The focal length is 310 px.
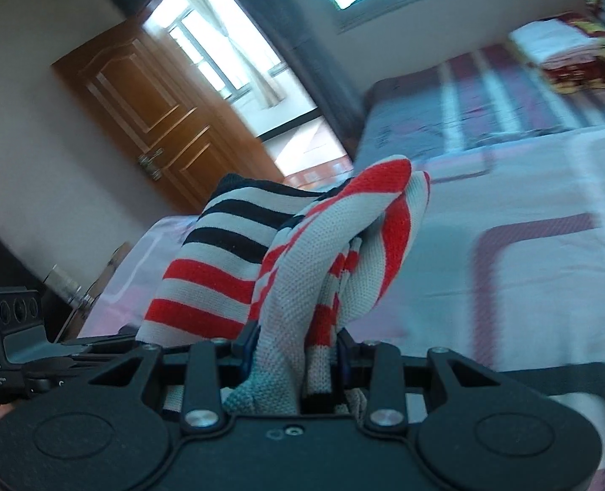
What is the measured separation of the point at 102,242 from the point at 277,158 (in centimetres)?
192.2

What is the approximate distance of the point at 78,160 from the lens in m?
1.447

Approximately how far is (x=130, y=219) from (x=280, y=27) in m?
1.388

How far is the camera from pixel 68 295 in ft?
4.194

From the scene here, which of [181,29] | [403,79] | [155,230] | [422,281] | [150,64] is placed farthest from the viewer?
[181,29]

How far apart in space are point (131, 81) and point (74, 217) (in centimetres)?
93.2

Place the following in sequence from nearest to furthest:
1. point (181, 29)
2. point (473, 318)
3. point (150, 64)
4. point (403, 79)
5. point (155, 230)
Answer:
point (473, 318), point (155, 230), point (403, 79), point (150, 64), point (181, 29)

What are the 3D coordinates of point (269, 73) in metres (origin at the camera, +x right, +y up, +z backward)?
(-0.376, 2.022, -3.302)

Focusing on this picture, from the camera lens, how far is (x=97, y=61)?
4.654 ft

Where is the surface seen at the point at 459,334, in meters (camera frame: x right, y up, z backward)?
(0.134, -0.074, -0.237)

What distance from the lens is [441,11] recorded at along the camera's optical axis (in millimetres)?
1173

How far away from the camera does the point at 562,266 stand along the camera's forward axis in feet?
0.675

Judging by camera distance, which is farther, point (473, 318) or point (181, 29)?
point (181, 29)

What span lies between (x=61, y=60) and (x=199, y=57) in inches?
86.84

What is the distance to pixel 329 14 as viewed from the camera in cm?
137.6

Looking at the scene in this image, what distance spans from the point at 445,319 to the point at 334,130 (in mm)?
1707

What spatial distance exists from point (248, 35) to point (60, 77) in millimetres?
2309

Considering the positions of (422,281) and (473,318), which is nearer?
(473,318)

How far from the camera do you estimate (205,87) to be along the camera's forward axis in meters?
2.061

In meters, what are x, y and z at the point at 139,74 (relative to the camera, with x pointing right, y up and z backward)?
(-1.054, 1.134, -1.653)

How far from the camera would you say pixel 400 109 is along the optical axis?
1.194 meters

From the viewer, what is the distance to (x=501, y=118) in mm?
798

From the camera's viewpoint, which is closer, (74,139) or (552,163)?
(552,163)
